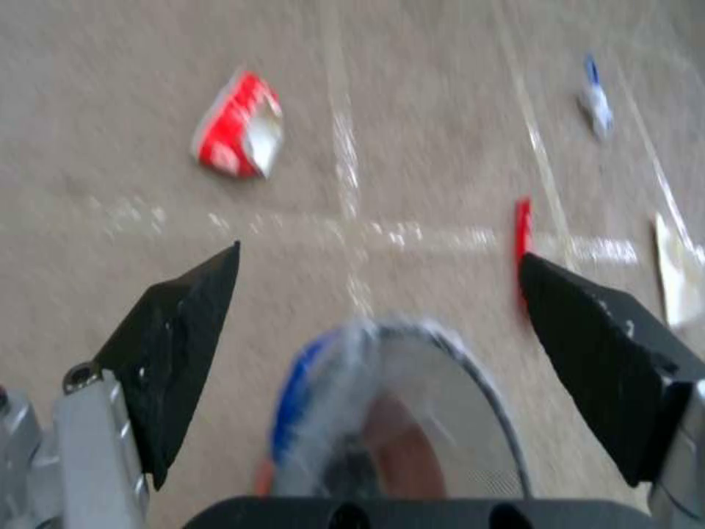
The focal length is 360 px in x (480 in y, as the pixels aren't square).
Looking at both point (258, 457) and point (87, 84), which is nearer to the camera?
point (258, 457)

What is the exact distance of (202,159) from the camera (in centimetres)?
60.9

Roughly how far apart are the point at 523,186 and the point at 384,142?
387mm

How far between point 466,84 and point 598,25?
0.86 meters

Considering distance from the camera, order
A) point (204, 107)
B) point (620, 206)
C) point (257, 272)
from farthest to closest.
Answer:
point (620, 206) → point (204, 107) → point (257, 272)

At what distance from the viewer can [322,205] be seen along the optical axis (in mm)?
671

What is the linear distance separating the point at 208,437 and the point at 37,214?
0.33 metres

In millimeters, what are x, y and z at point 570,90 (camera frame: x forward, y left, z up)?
(1142, -714, 419)

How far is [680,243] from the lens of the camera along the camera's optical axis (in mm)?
1075

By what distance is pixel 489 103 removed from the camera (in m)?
0.96

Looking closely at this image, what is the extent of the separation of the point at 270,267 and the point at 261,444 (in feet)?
0.68

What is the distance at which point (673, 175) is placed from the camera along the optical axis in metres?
1.20

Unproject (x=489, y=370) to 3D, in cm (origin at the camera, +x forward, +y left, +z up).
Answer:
(67.9, -26.5, -15.4)

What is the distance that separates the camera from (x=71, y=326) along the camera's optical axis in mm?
462

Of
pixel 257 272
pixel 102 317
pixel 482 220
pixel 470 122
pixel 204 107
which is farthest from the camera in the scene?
pixel 470 122

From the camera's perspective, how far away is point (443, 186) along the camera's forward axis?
0.80 m

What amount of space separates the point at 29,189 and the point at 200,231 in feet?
0.75

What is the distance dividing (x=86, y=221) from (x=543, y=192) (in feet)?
3.21

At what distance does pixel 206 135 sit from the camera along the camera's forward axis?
61.7 centimetres

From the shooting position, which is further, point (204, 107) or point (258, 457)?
point (204, 107)

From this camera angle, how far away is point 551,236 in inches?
34.35

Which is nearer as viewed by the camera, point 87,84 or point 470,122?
point 87,84

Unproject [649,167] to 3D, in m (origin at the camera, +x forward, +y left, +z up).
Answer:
(1.164, -0.991, 0.239)
